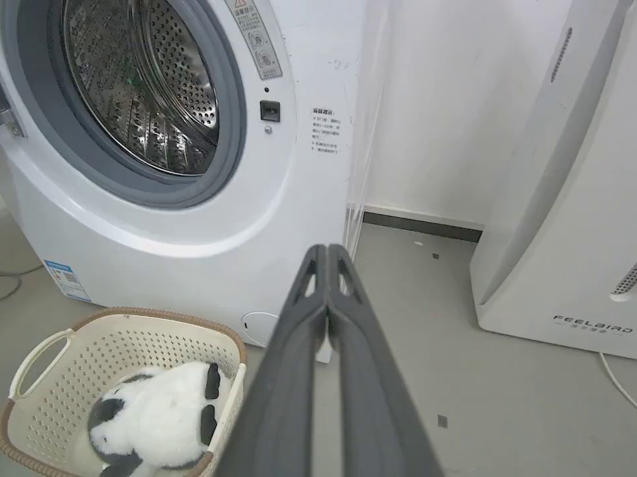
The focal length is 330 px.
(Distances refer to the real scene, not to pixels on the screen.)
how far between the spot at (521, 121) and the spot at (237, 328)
77.6 cm
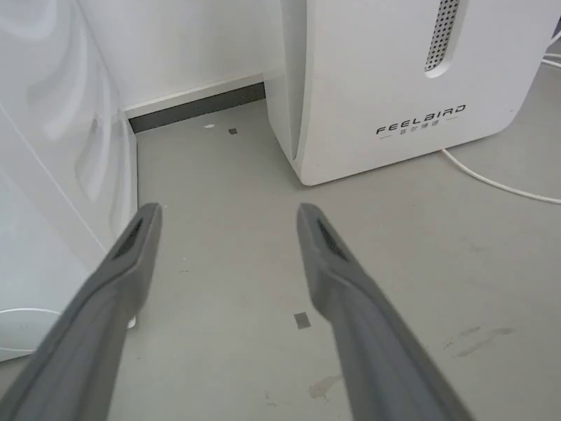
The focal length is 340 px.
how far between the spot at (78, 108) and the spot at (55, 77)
5.9 cm
